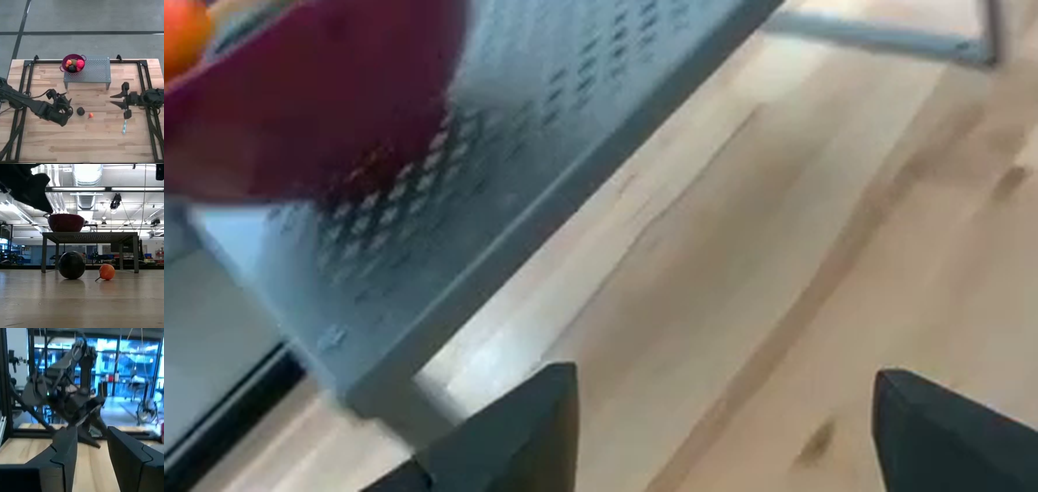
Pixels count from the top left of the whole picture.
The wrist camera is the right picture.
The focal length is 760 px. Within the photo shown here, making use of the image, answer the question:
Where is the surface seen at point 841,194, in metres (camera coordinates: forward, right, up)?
(0.347, 0.114, 0.024)

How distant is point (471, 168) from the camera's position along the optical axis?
0.239 meters

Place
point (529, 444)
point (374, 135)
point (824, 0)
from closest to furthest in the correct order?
point (529, 444), point (374, 135), point (824, 0)

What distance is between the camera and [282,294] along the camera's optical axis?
0.237 m

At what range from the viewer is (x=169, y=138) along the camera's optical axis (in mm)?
192

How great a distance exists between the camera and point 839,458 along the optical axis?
26.4cm

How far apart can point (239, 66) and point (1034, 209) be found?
28.7cm

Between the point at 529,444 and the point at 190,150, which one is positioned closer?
the point at 529,444

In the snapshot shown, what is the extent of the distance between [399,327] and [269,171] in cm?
5.7

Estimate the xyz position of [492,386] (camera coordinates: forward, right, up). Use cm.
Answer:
(36.6, -5.1, -6.7)

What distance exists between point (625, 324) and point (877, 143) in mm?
151

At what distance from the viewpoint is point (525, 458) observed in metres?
0.079

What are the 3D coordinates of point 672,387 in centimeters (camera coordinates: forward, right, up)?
(31.8, 3.1, -6.0)

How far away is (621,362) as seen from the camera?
0.340m

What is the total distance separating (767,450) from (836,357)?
4.7cm

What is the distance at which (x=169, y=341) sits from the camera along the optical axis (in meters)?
2.394

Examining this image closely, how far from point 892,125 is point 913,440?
1.001 ft

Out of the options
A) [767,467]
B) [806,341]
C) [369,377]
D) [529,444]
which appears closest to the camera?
[529,444]

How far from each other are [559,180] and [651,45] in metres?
0.058

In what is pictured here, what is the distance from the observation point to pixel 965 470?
0.077 meters

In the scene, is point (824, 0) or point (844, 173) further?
point (824, 0)

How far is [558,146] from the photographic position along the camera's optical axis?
226 millimetres

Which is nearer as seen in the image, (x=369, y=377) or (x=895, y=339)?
(x=369, y=377)
